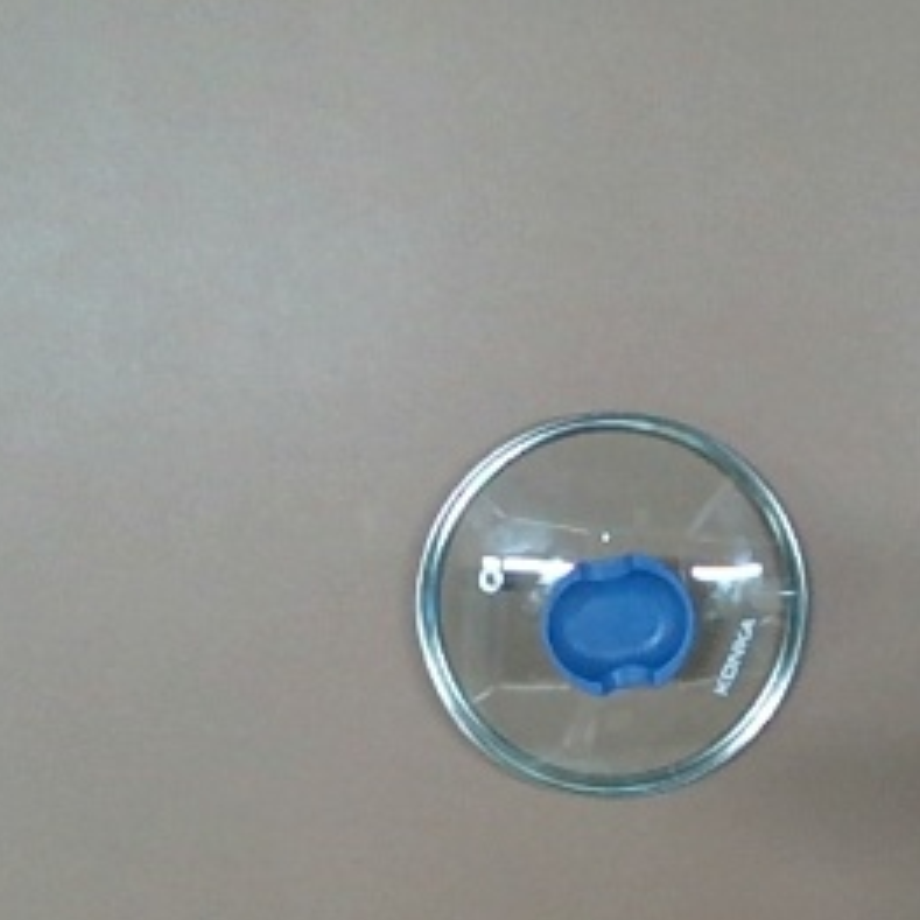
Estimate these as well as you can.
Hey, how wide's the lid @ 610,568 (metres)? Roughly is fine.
Looks like 0.17 m.
